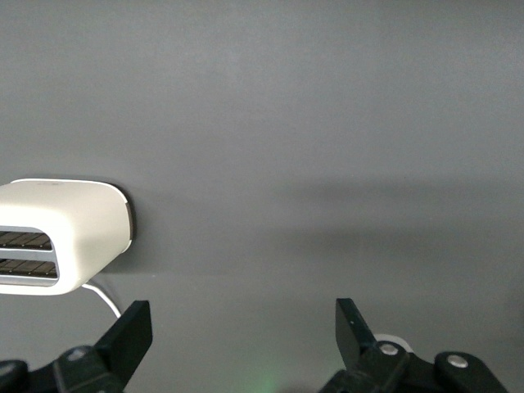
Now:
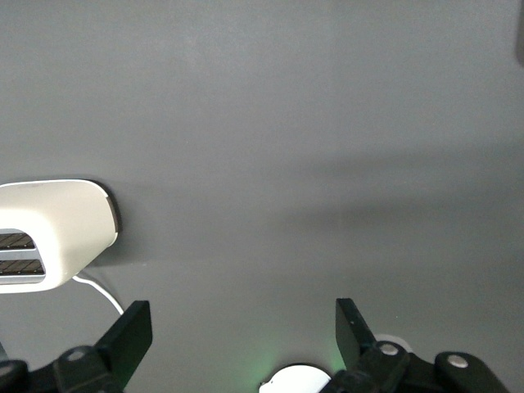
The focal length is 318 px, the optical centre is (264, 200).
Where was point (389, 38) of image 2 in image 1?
[430, 76]
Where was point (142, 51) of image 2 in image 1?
[183, 62]
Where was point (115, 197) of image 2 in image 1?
[133, 204]
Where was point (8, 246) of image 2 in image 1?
[23, 244]
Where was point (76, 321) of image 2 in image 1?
[72, 328]
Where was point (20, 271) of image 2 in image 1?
[30, 272]
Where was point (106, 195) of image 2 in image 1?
[126, 201]
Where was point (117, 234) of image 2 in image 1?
[131, 242]
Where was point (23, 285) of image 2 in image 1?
[32, 287]
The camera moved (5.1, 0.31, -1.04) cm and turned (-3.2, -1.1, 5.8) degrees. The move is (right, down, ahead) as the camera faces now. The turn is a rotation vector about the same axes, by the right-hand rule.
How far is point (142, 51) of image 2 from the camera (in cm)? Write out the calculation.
Same point in image 1: (183, 62)
Lens distortion: small
Without the rotation = (183, 62) rotated by (3.2, 1.1, -5.8) degrees = (173, 50)
Disparity in x = 173 - 142 = 31 px
Pixels from centre = 173 - 264 = -91 px
Depth = (focal length × move right - pixels from centre × move ahead) / disparity = (318 × 5.1 - (-91) × (-1.04)) / 31 = (1621.8 - 94.64) / 31 = 1527.16 / 31 = 49.3 cm
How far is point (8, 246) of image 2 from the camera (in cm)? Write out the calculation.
Same point in image 1: (23, 244)
Lens distortion: small
Without the rotation = (23, 244) rotated by (3.2, 1.1, -5.8) degrees = (39, 249)
Disparity in x = 39 - 8 = 31 px
Pixels from centre = 39 - 264 = -225 px
Depth = (focal length × move right - pixels from centre × move ahead) / disparity = (318 × 5.1 - (-225) × (-1.04)) / 31 = (1621.8 - 234) / 31 = 1387.8 / 31 = 44.8 cm
